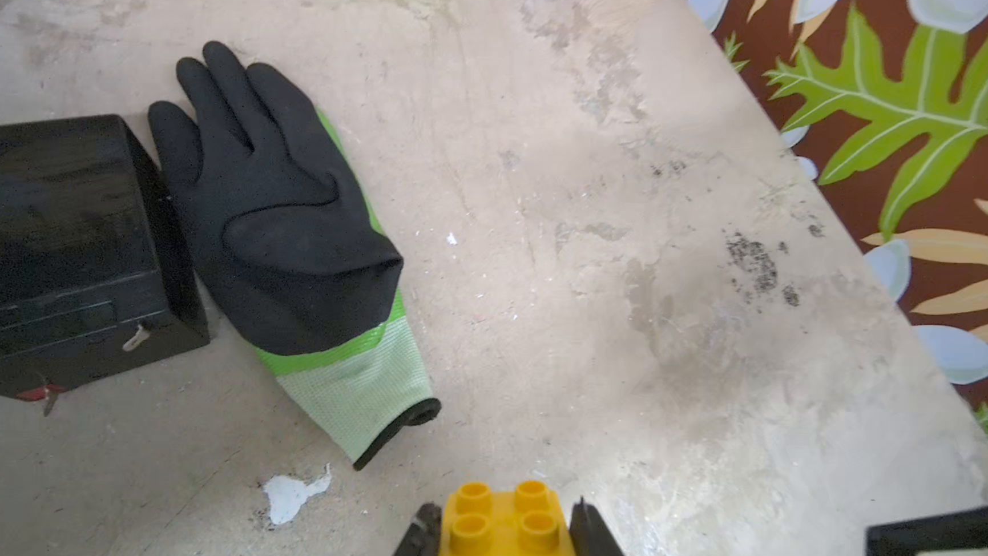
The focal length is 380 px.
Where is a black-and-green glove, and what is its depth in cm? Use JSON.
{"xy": [297, 260], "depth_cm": 21.0}
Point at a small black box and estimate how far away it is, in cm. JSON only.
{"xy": [80, 267], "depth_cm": 15.2}
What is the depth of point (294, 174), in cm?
22.2
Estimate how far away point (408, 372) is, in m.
0.21
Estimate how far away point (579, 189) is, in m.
0.31
